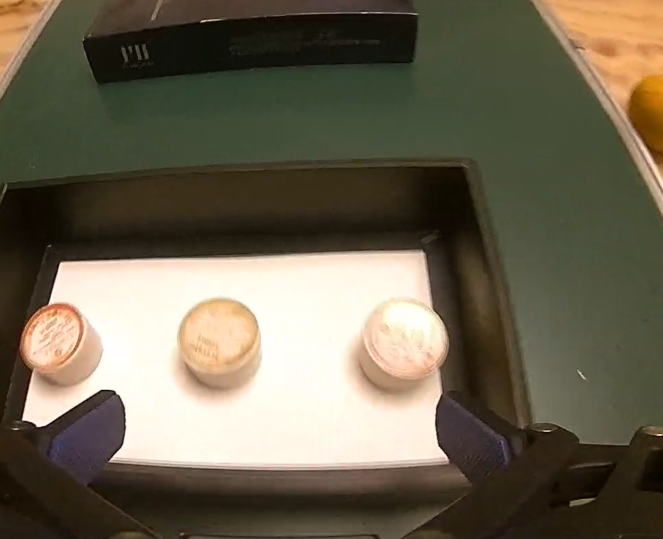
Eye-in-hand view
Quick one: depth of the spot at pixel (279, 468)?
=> 8.9 inches
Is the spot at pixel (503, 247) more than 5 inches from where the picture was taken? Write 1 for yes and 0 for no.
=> 1
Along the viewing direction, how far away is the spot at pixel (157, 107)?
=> 14.5 inches
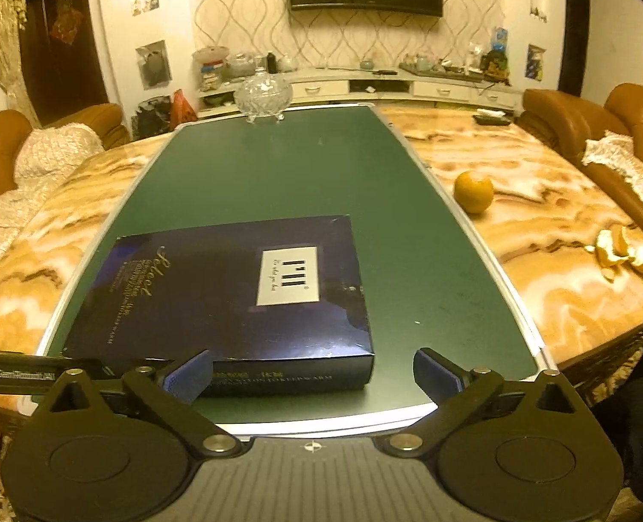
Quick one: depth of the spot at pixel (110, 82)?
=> 69.3 inches
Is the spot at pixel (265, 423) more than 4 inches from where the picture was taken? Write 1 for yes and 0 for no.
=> 1
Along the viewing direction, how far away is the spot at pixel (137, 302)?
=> 9.7 inches
